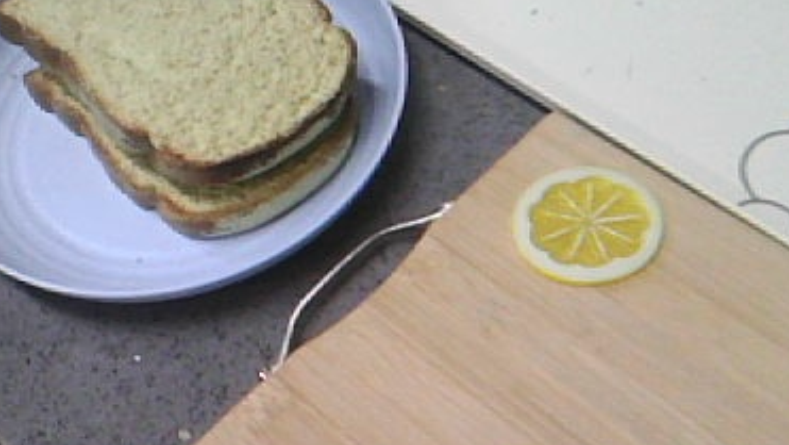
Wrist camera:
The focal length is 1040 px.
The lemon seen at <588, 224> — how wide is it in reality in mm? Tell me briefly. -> It measures about 57 mm.
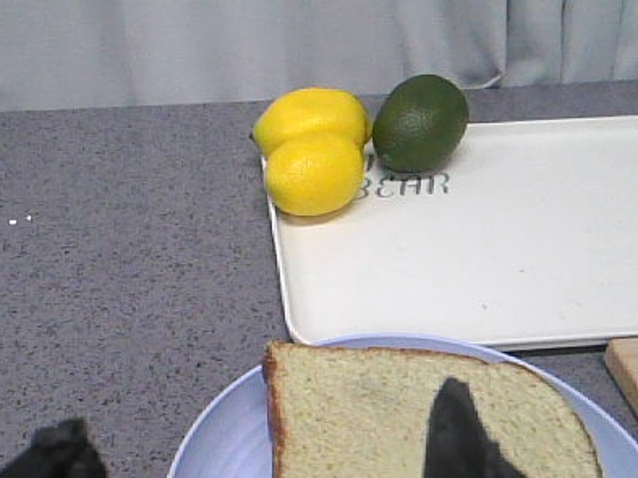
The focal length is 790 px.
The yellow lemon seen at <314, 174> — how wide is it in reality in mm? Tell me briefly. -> It measures about 68 mm.
